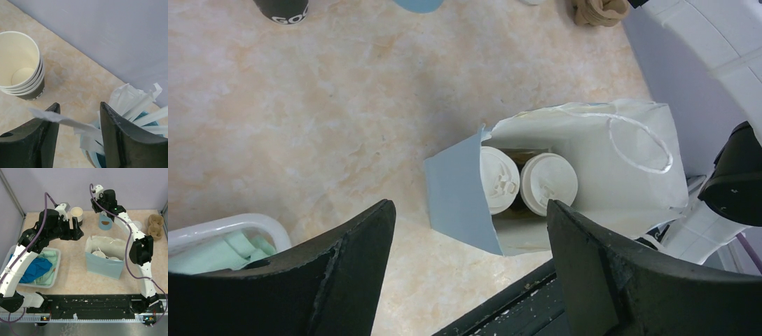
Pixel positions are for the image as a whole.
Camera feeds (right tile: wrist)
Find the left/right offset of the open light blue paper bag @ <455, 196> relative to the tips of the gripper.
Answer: 0.6 inches to the left
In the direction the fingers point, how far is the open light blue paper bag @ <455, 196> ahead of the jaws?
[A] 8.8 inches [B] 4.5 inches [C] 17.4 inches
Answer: [B] 4.5 inches
